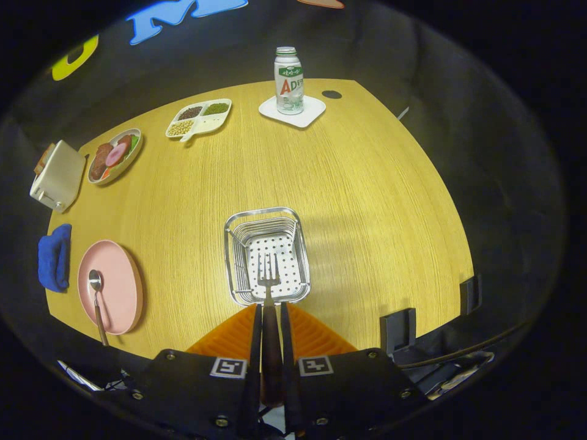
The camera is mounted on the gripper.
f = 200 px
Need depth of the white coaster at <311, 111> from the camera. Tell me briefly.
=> Estimated at 37.4 cm.
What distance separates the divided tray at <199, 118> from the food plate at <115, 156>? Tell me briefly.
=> About 24.6 cm, straight-line.
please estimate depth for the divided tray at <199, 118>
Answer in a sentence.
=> The divided tray at <199, 118> sits about 37.9 cm away.
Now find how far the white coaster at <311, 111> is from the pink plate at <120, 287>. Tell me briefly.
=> Estimated: 56.7 cm.
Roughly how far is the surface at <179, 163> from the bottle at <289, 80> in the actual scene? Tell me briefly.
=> Best guess: 29.6 cm.
